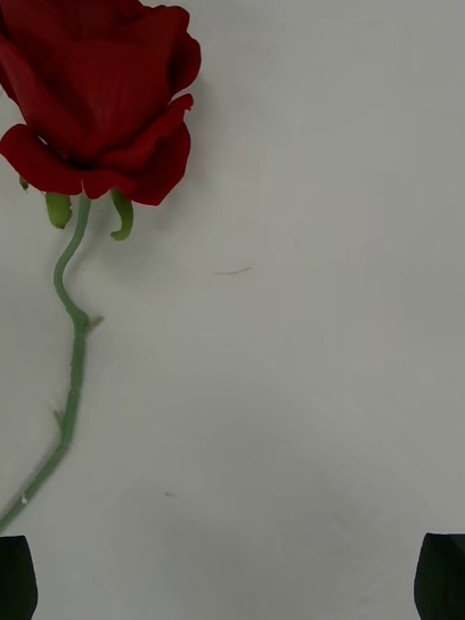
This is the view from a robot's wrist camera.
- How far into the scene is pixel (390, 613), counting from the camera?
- approx. 10 inches
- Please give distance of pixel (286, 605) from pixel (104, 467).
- approx. 6 inches
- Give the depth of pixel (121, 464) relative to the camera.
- approx. 10 inches
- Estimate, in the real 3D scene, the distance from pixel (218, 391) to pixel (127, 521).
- approx. 4 inches
